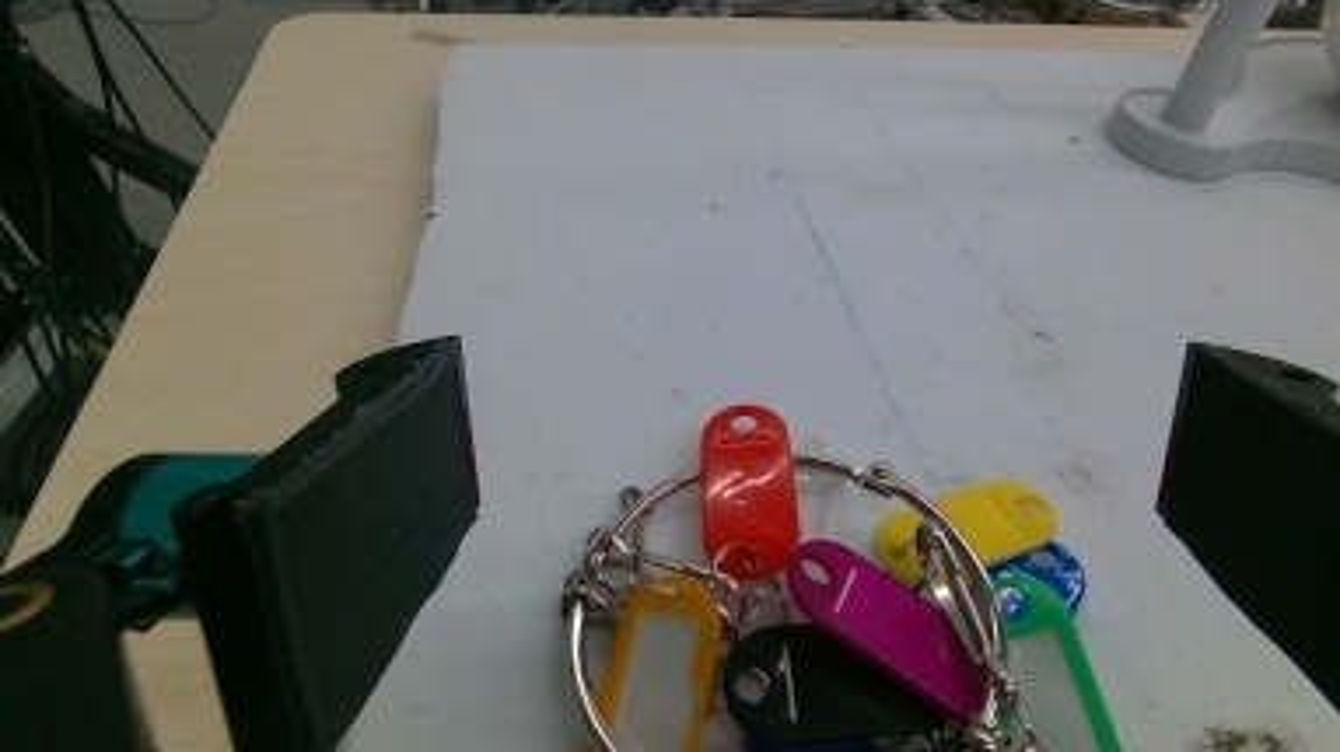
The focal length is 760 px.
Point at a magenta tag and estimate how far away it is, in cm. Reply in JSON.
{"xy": [851, 599], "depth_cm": 15.2}
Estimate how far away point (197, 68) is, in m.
1.630
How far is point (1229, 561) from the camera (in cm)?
8.4
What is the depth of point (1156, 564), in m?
0.192
